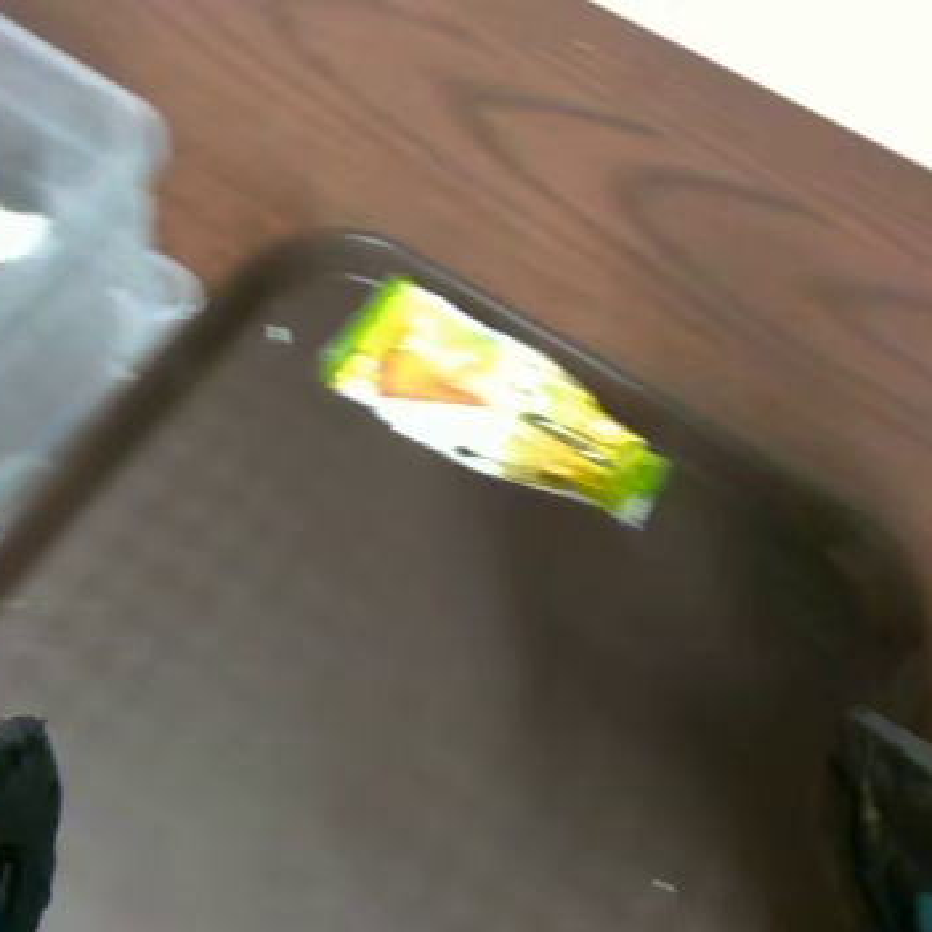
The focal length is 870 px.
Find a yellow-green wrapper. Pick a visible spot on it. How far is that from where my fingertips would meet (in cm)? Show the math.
Where the fingertips would meet: at (420, 790), depth ≈ 9.5 cm
Yellow-green wrapper: at (450, 381), depth ≈ 33.1 cm
Ahead = object depth − fingertip depth = 33.1 − 9.5 = 23.6 cm
Right of the fingertips ≈ 1.1 cm
Down from the fingertips ≈ -7.0 cm
Total distance = √(ahead² + right² + down²) = √(23.6² + 1.1² + (-7.0)²) = 24.6 cm
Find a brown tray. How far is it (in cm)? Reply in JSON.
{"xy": [439, 707], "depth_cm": 29.7}
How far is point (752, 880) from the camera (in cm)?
28.4
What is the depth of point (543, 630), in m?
0.31
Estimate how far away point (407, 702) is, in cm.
29.6
